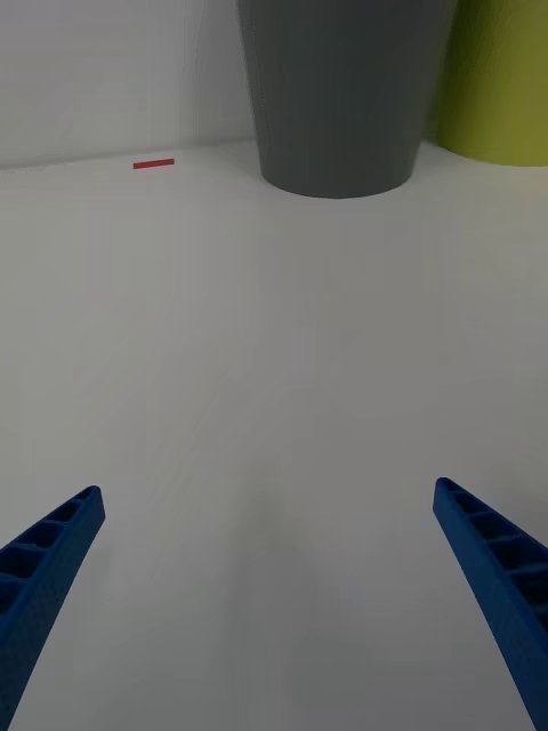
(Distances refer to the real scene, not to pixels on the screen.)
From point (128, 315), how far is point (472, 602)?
24.7cm

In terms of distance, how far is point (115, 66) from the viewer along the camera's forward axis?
46.6cm

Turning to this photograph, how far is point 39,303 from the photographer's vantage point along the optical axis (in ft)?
1.026

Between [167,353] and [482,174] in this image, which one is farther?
[482,174]

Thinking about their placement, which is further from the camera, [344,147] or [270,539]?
[344,147]

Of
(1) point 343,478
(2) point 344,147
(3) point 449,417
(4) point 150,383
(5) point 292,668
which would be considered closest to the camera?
(5) point 292,668

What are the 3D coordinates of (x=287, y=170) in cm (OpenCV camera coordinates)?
(1.3, -18.2, 41.4)

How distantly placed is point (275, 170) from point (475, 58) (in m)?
0.214

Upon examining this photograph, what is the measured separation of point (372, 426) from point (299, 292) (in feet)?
0.398

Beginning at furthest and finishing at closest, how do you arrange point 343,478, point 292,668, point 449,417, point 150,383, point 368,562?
point 150,383, point 449,417, point 343,478, point 368,562, point 292,668

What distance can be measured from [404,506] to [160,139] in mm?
502

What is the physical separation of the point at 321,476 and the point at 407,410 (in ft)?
0.194

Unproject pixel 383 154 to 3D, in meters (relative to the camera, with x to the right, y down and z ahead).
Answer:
(0.096, -0.186, 0.390)

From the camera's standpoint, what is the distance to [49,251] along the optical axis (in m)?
0.367

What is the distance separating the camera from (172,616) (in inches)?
6.38

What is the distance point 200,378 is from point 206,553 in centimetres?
10.0

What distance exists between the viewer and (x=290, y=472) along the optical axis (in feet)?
0.667

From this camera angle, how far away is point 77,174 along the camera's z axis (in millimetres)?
492

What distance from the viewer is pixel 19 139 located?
496 mm

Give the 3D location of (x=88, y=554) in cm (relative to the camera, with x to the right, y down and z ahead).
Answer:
(-7.4, 7.5, 18.0)

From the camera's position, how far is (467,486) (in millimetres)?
193

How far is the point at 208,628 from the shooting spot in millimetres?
158

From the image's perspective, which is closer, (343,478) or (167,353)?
(343,478)
